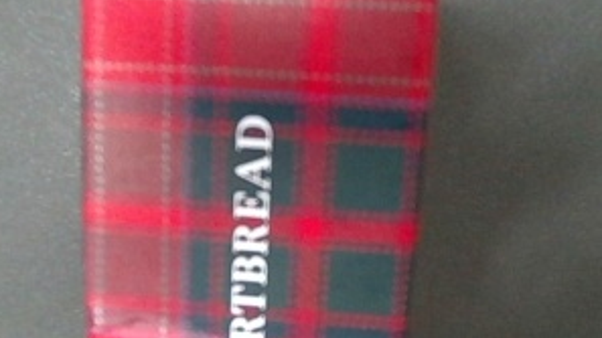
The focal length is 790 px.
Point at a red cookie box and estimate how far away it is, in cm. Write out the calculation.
Pixel: (260, 302)
Edges: (88, 315), (406, 315)
Apparent size = 406 − 88 = 318 px
Actual size ≈ 3.7 cm
Depth = focal length × actual size / apparent size = 790 × 3.7 / 318 = 9.2 cm
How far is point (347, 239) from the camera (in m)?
0.088
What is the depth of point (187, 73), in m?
0.085
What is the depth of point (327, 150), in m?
0.086
